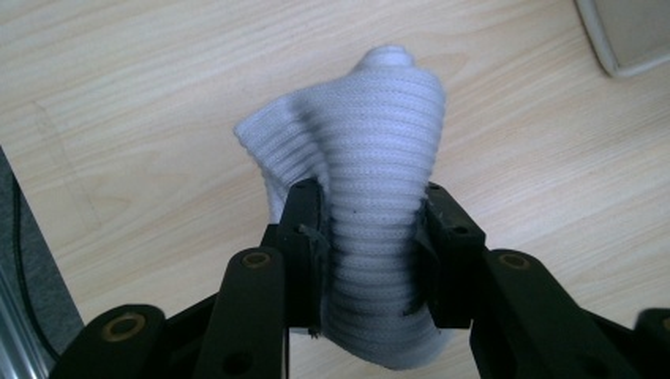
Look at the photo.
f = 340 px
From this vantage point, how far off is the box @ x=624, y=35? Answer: Roughly 8.1 inches.
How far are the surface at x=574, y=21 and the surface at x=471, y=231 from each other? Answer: roughly 9.2 inches
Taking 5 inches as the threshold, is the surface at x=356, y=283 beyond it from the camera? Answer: no
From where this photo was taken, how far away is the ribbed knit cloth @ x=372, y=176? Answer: 3.7 inches or so.
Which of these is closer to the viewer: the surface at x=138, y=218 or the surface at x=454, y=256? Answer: The surface at x=454, y=256 is closer to the camera.
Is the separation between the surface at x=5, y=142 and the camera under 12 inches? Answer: yes
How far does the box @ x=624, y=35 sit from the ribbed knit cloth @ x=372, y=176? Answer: Looks like 8.7 inches.
